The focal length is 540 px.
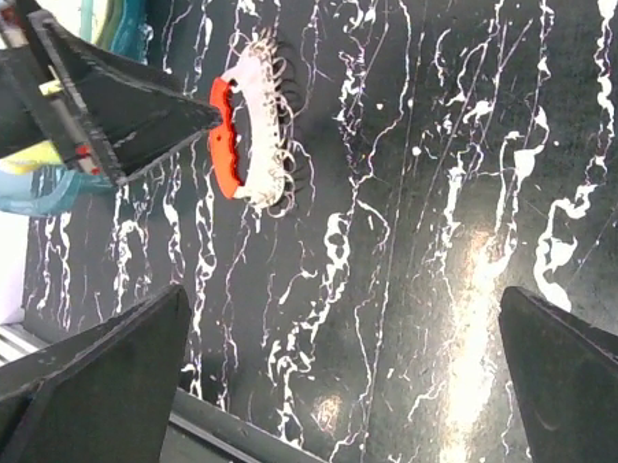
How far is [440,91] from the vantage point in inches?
14.75

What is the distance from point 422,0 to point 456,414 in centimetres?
29.7

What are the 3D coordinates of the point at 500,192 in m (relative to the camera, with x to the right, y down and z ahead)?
(0.127, -0.026, 0.346)

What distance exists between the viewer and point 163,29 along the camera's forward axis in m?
0.58

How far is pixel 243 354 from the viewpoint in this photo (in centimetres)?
49.9

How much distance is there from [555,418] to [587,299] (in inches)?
9.26

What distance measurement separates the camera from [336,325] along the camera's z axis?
0.43 m

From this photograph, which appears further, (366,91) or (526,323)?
(366,91)

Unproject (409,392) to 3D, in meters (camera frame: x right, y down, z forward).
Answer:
(0.073, 0.117, 0.388)

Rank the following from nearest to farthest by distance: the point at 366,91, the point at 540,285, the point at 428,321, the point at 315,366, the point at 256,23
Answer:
1. the point at 540,285
2. the point at 428,321
3. the point at 366,91
4. the point at 315,366
5. the point at 256,23

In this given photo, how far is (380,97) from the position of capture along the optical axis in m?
0.41

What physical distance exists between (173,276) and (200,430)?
15.7 cm

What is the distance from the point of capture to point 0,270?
0.82 metres

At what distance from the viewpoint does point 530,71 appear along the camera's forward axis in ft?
1.09

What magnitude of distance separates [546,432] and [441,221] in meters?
0.27

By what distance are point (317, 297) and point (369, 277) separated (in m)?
0.06

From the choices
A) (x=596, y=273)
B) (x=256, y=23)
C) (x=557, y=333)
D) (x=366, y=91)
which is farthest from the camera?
(x=256, y=23)

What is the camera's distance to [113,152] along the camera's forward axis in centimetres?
32.1

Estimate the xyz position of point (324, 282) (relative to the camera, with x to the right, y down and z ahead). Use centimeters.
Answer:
(1.3, 4.2, 43.9)

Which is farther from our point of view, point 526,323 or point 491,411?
point 491,411

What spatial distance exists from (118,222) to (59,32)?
0.36 meters

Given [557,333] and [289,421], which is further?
[289,421]

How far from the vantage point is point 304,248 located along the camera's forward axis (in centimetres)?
45.3
